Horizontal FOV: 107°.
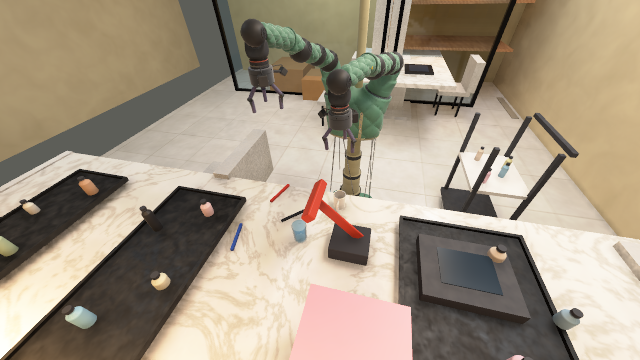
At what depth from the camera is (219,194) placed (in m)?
1.382

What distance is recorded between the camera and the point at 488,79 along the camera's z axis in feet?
16.369

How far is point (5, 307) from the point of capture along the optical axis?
992mm

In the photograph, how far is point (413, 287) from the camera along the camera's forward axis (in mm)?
960

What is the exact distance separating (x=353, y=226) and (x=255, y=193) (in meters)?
0.656

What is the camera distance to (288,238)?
3.966 ft

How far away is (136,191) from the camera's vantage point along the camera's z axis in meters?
1.512

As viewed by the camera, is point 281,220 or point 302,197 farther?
point 302,197

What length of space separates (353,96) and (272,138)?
2.345 meters

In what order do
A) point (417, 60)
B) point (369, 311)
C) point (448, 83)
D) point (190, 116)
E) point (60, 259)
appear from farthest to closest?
point (190, 116) → point (417, 60) → point (448, 83) → point (60, 259) → point (369, 311)

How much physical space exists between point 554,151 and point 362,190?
8.373 ft

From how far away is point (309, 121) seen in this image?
3929 millimetres

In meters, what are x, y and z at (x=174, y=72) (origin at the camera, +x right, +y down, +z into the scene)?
(-3.554, -2.625, 5.817)

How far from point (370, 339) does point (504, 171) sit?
73.60 inches

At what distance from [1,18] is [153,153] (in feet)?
8.403

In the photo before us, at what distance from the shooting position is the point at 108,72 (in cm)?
443.3

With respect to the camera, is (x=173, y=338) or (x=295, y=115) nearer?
(x=173, y=338)

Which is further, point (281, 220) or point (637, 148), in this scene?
point (637, 148)

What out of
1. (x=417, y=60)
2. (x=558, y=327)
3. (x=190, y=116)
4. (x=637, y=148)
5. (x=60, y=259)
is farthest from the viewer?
(x=190, y=116)

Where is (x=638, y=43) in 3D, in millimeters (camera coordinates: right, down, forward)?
(2909, -1247, 2175)

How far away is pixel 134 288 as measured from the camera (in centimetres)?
99.1

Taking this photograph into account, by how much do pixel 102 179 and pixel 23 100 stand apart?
361.3 cm

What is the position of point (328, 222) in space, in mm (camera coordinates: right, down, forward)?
(46, 228, 1278)
